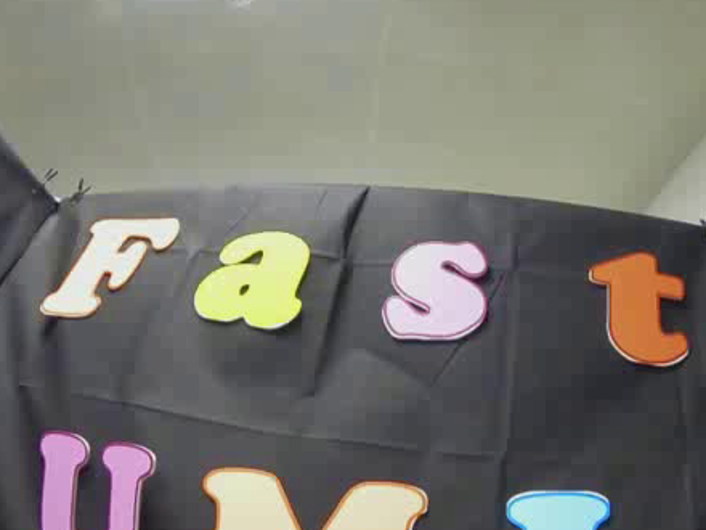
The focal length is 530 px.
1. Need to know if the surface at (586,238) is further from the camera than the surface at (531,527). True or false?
True
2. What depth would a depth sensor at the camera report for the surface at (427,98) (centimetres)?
217.4 centimeters
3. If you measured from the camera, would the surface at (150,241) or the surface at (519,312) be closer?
The surface at (519,312)
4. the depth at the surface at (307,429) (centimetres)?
78.7 centimeters
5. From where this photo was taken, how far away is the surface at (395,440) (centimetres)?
76.3 centimeters
